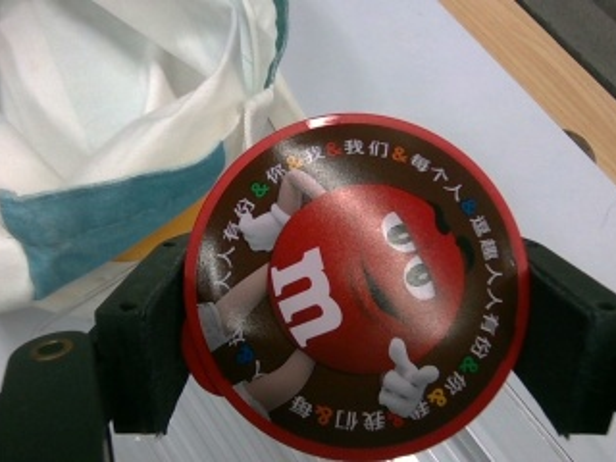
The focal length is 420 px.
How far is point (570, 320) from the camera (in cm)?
7.1
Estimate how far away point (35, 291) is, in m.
0.169
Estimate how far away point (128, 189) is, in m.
0.165
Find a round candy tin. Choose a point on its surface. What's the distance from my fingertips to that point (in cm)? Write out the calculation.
Where the fingertips would meet: at (341, 262), depth ≈ 11.2 cm
Round candy tin: at (357, 270), depth ≈ 8.0 cm
Ahead = object depth - fingertip depth = 8.0 - 11.2 = -3.2 cm
Right of the fingertips ≈ 0.0 cm
Down from the fingertips ≈ -0.1 cm
Straight-line distance = sqrt(ahead^2 + right^2 + down^2) = sqrt((-3.2)^2 + 0.0^2 + (-0.1)^2) = 3.2 cm
